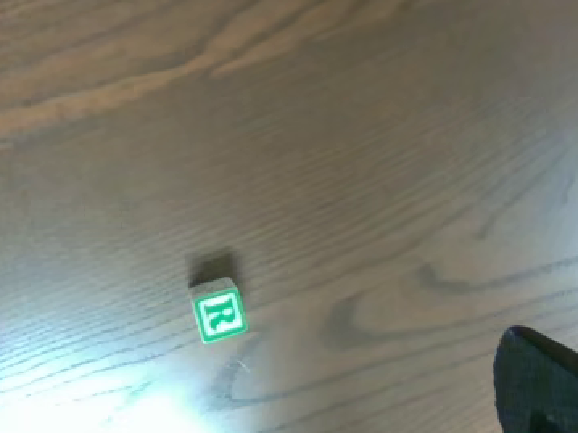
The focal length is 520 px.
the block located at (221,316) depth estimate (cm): 33
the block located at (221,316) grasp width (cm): 3
